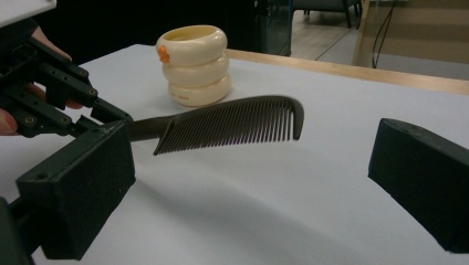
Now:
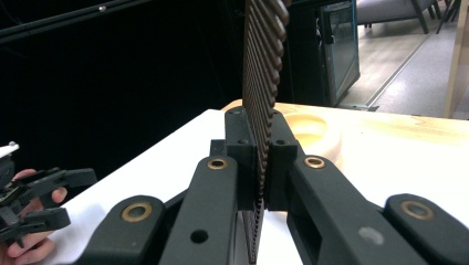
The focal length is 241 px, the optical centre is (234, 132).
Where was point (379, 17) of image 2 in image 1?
[316, 5]
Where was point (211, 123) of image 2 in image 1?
[136, 53]
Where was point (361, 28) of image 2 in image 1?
[300, 13]
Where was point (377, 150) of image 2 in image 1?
[262, 72]
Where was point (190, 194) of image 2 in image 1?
on the gripper
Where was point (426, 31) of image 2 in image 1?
[349, 26]
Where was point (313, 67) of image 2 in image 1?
[249, 37]
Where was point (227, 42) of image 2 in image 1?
out of view
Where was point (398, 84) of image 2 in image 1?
hidden
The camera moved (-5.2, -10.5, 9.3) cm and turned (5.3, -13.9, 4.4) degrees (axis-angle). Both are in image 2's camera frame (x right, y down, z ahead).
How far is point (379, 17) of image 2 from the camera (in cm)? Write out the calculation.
Match in image 1: (316, 5)
Lens distortion: small
With the camera's turn undone = (316, 5) rotated by (-5.3, 13.9, -4.4) degrees = (372, 11)
Disparity in x = 372 − 379 = -7 px, too small to triangulate
Estimated depth ≈ 275.6 cm
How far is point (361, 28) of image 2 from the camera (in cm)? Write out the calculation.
Match in image 1: (300, 13)
Lens distortion: small
With the camera's turn undone = (300, 13) rotated by (-5.3, 13.9, -4.4) degrees = (355, 23)
Disparity in x = 355 − 361 = -6 px, too small to triangulate
Estimated depth ≈ 357.8 cm
